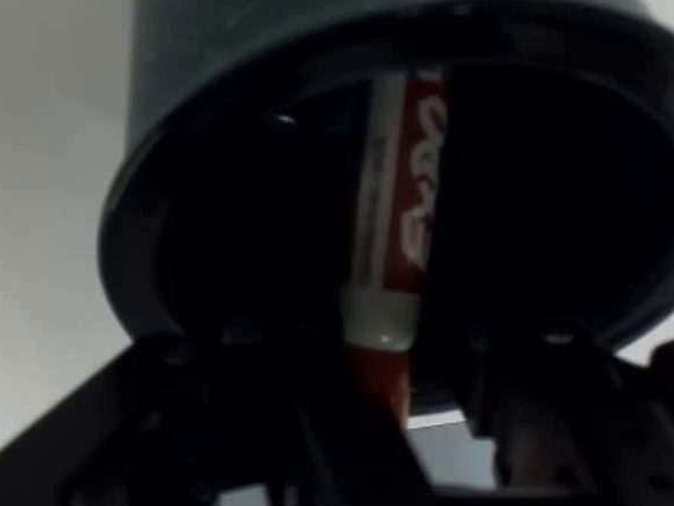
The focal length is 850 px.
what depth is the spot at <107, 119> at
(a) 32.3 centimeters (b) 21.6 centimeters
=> (b)
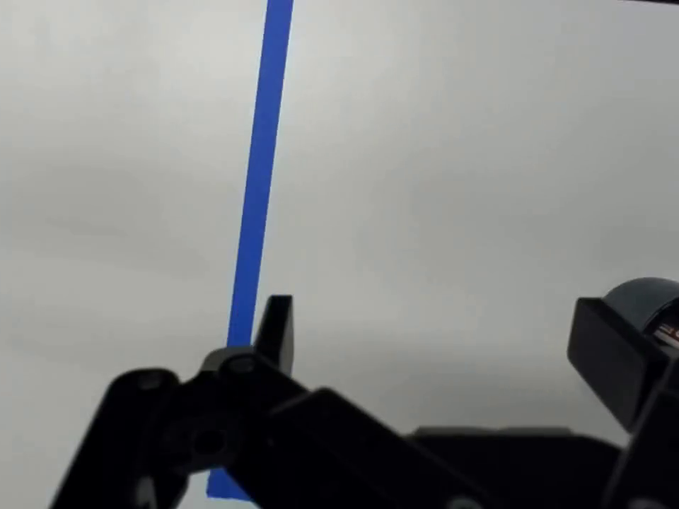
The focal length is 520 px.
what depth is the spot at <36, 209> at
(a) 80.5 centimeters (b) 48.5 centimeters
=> (b)
